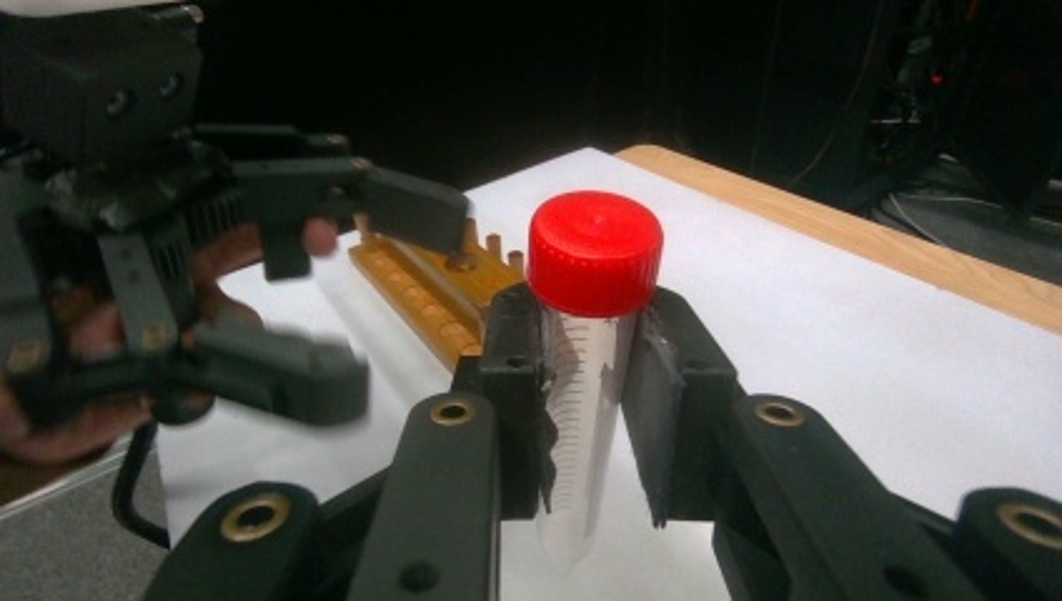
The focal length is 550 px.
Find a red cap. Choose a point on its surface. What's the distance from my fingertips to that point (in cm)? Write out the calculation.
Where the fingertips would meet: at (573, 331), depth ≈ 11.2 cm
Red cap: at (594, 244), depth ≈ 7.2 cm
Ahead = object depth − fingertip depth = 7.2 − 11.2 = -4.0 cm
Right of the fingertips ≈ 0.0 cm
Down from the fingertips ≈ -1.4 cm
Straight-line distance = √(ahead² + right² + down²) = √((-4.0)² + 0.0² + (-1.4)²) = 4.2 cm
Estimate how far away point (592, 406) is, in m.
0.089
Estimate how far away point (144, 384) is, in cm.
13.3
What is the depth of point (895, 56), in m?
1.640
